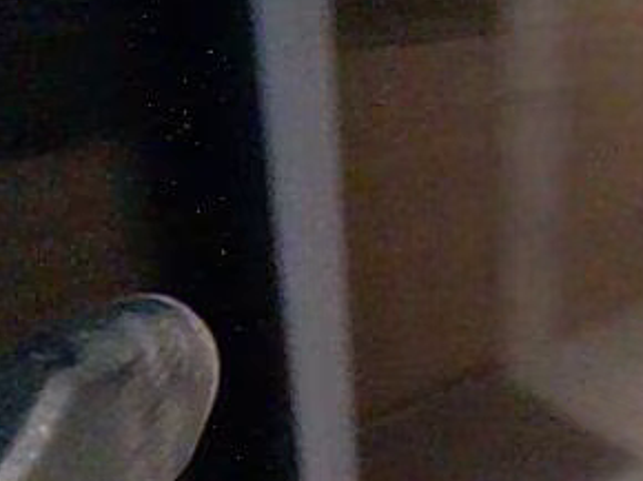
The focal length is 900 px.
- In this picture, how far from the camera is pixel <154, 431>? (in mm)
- 90 mm.
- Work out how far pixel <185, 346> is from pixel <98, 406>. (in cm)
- 1.8 cm.
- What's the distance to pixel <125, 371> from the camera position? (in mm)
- 82 mm.
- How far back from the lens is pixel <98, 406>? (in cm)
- 7.8 cm.
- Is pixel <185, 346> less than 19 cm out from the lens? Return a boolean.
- True
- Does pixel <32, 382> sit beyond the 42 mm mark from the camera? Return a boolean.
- True
